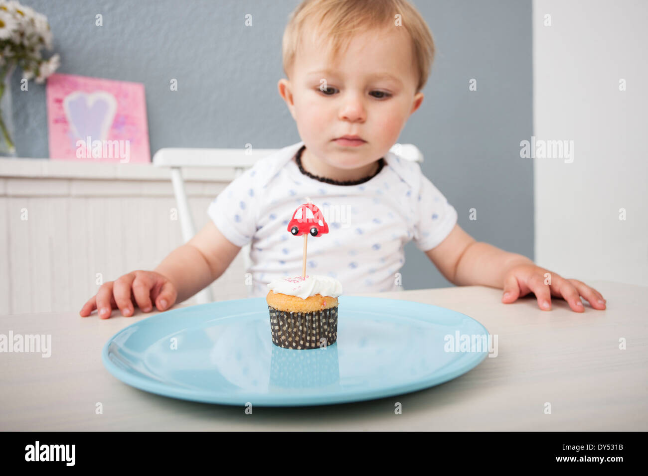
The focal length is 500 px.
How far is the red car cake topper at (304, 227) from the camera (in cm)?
67.2
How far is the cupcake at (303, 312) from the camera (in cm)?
64.2
